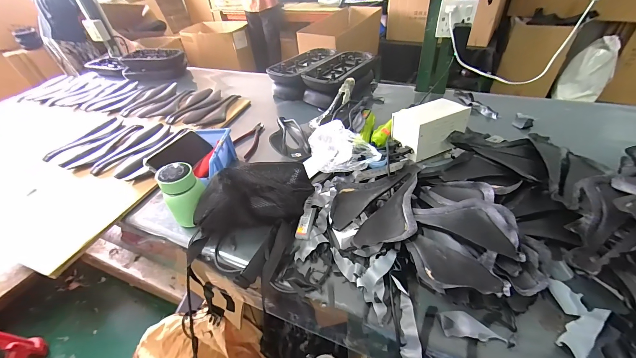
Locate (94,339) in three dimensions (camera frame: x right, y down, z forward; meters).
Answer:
(-1.068, 0.765, 1.282)

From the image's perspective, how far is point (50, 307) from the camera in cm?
139.7

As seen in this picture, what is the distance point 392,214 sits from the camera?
0.485 meters

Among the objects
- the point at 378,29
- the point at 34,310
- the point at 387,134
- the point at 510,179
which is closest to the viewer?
the point at 510,179

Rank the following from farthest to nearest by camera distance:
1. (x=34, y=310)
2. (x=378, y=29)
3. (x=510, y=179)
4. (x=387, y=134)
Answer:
(x=378, y=29)
(x=34, y=310)
(x=387, y=134)
(x=510, y=179)

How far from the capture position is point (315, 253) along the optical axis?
47.9cm

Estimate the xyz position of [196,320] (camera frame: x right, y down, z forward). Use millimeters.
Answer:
(-390, 454, 861)

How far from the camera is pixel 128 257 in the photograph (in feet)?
4.566

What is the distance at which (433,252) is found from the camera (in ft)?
1.367

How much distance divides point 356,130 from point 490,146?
0.310 m

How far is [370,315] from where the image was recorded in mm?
403

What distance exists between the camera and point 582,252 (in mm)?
404

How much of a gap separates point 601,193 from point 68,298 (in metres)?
2.151

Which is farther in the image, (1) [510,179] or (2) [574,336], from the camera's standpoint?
(1) [510,179]

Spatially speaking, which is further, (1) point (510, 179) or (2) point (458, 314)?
(1) point (510, 179)

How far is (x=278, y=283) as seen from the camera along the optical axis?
44.5 centimetres

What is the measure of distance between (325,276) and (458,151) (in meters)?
0.445

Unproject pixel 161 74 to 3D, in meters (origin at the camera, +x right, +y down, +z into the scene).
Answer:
(-0.753, -0.503, 1.293)

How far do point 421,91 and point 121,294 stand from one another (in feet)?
5.754

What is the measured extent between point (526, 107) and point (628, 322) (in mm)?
622

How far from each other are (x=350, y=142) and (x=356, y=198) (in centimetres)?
16.1

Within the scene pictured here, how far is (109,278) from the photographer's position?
151.6cm
